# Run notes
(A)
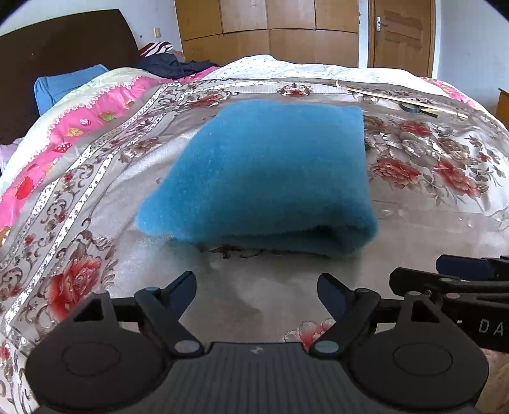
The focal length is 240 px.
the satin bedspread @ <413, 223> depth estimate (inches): 9.1
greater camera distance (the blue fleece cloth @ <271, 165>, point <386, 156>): point <386, 156>
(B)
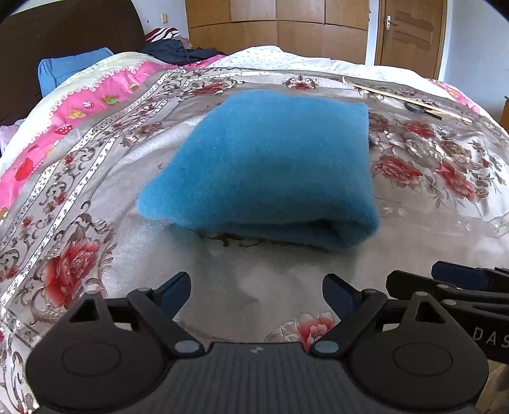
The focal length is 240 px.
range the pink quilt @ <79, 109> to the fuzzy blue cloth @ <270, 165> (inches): 23.8
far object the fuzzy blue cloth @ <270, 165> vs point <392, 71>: point <392, 71>
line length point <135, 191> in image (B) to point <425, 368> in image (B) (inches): 12.5
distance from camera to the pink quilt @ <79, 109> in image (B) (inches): 17.8
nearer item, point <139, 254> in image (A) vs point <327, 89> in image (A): point <139, 254> in image (A)
